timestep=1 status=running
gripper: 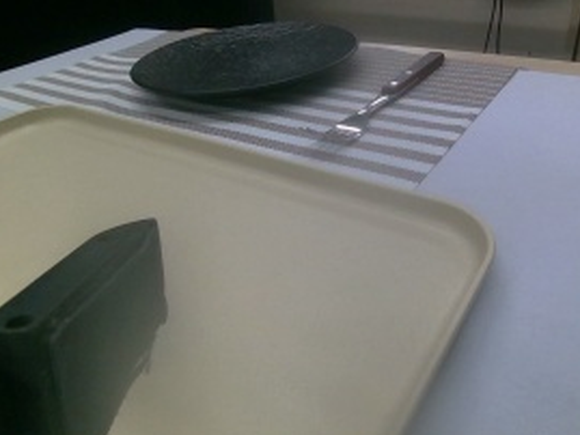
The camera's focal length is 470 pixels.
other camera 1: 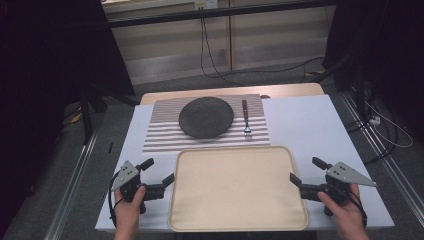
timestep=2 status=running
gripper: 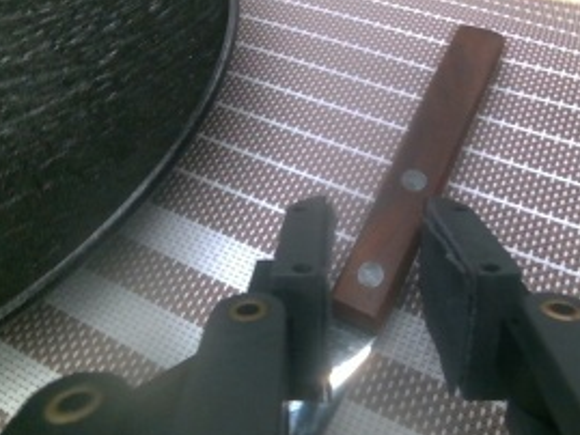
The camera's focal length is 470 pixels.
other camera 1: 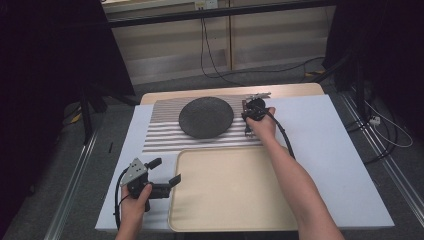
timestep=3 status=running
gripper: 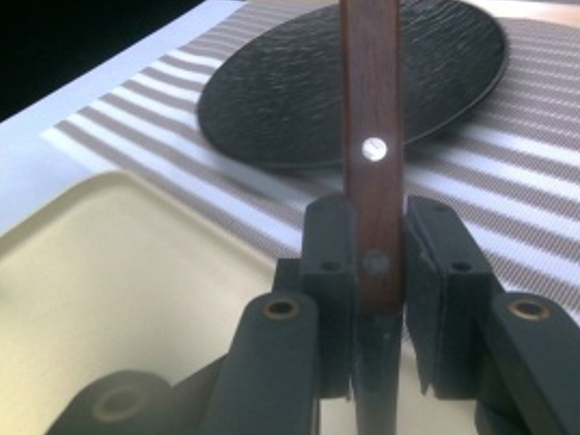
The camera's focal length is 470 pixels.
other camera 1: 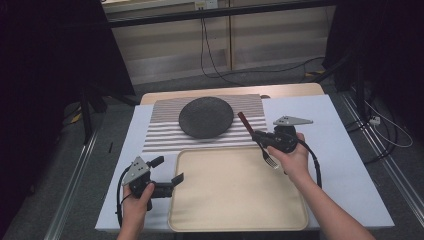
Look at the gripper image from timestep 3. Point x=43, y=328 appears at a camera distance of 9.7 inches.
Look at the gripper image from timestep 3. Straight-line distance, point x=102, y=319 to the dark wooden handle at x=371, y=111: 7.8 inches.
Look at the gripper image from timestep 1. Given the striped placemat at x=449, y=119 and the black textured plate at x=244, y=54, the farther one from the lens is the black textured plate.
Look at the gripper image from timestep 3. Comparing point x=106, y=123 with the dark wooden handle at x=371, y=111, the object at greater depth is point x=106, y=123.
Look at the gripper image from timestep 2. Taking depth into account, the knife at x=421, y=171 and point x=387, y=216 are 0.5 inches apart.
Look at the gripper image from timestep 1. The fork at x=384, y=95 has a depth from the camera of 14.0 inches.
